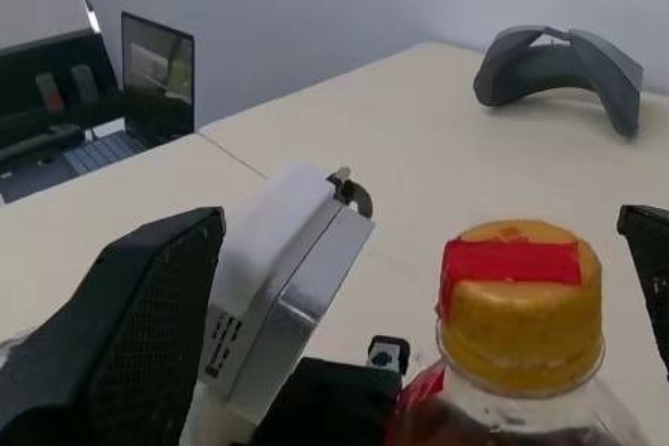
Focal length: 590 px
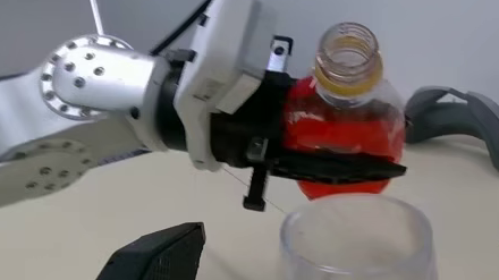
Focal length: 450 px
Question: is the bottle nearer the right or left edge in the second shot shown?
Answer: Right

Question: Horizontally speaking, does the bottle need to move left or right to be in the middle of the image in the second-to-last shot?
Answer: Left

